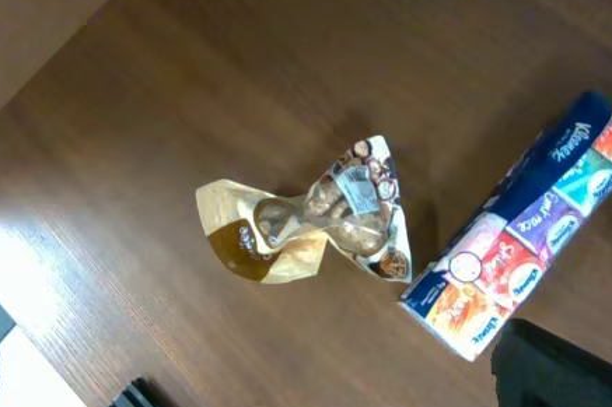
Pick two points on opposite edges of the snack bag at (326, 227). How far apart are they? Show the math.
True size ≈ 18.0 cm
Endpoints: (218, 258), (399, 207)
Size in the image = √((399 - 218)² + (258 - 207)²) = 188 px
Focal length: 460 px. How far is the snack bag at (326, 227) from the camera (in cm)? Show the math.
Depth = focal length × true size / size in the image = 460 × 18.0 / 188 = 44.0 cm
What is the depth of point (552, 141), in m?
0.417
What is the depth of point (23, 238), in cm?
52.8
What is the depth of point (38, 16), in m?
0.519
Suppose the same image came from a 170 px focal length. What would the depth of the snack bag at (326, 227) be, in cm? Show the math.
Depth = focal length × true size / size in the image = 170 × 18.0 / 188 = 16.3 cm
